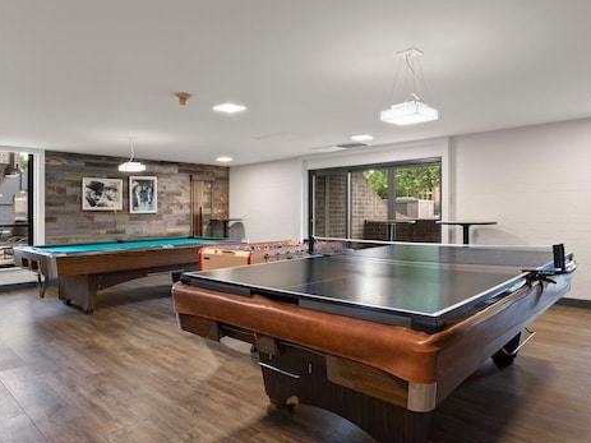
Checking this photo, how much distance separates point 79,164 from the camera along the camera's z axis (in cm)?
722

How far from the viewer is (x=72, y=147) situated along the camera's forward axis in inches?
259

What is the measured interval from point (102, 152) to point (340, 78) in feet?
17.9

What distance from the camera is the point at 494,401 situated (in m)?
2.61

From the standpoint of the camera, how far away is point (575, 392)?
8.91 ft

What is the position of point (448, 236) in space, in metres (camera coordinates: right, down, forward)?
(2.30, 0.23, 6.16)

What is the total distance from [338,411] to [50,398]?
1.92m

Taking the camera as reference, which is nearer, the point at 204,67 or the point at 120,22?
the point at 120,22

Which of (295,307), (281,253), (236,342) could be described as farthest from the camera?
(281,253)

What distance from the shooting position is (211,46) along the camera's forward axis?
2688 mm

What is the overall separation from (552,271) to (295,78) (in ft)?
7.69

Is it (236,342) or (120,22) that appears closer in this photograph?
(236,342)

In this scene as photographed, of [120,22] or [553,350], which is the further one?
[553,350]

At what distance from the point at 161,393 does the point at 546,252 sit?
123 inches

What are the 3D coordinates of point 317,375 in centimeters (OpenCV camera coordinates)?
(11, 81, 211)

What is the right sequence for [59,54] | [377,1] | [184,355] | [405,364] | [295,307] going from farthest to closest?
[184,355]
[59,54]
[377,1]
[295,307]
[405,364]

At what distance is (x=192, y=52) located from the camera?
279 centimetres

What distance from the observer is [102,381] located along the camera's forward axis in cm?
287

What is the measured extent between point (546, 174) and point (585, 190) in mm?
460

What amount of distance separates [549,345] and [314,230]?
5053 mm

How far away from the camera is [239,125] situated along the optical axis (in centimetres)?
519

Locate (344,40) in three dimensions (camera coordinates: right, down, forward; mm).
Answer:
(312, -1179, 2619)

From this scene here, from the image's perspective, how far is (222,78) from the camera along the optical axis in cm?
334
